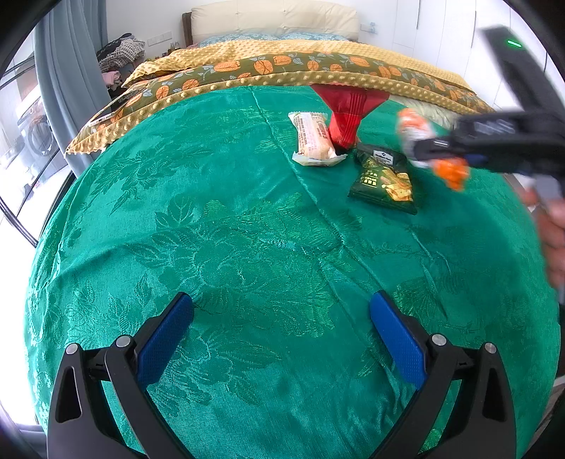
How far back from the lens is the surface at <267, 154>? Somewhere near 18.5 centimetres.
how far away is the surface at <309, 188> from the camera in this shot It's roughly 15.8 centimetres from the lens.
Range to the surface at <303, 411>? Close to 7.6 centimetres.
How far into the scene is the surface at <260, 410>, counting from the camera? Somewhere near 7.7 centimetres.
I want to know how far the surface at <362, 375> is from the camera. Its depth is about 8.5 centimetres.
